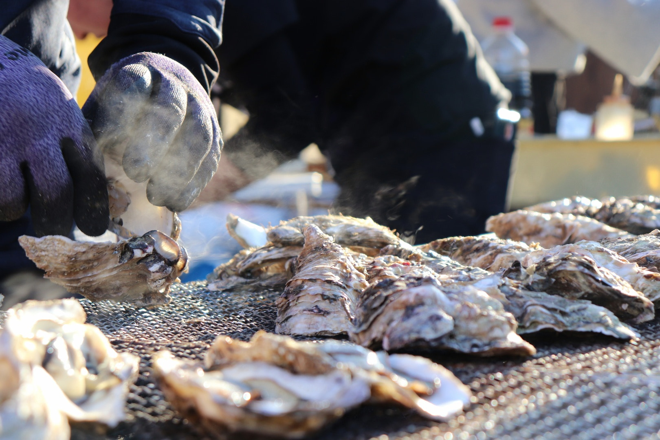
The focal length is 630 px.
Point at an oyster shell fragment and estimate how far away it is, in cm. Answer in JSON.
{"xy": [111, 266], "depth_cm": 42.6}
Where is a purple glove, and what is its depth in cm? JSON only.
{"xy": [156, 127], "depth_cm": 43.3}
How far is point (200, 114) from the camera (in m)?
0.47
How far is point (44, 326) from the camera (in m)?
0.30
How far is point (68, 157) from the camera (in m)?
0.41
